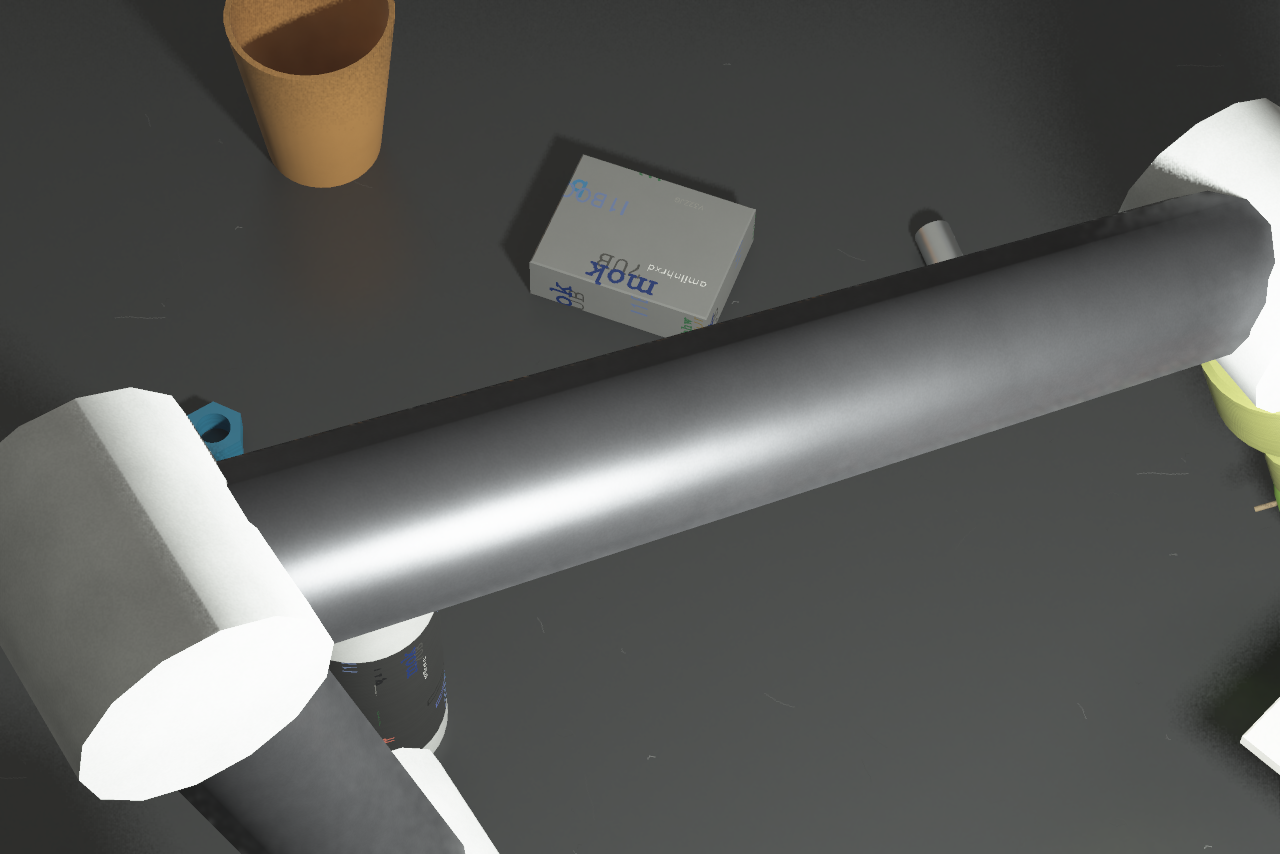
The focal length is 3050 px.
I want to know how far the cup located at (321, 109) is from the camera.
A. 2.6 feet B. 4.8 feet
B. 4.8 feet
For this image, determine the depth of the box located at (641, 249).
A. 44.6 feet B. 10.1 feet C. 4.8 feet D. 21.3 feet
C. 4.8 feet
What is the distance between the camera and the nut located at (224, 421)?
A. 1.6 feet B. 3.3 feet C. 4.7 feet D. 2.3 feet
C. 4.7 feet
